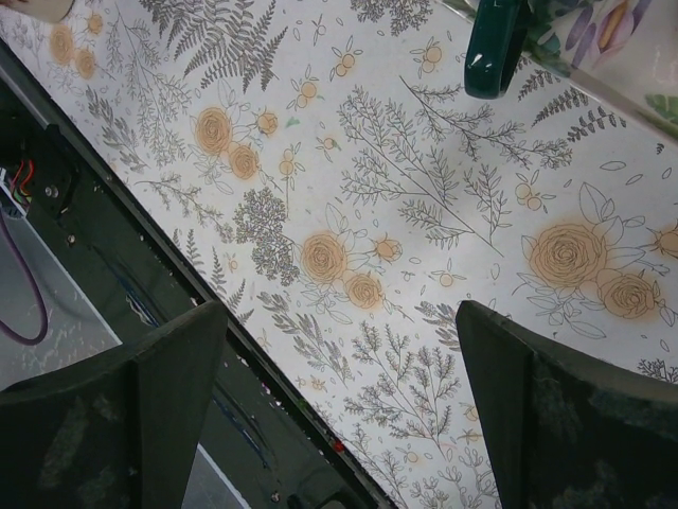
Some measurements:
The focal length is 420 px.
With the mug @ (x=566, y=34) and the handle @ (x=502, y=20) compared, the object at the greater distance from the fingertips is the mug.
Since the leaf-print tray @ (x=616, y=47) won't move, the handle @ (x=502, y=20) must go to the right in the image to meet it.
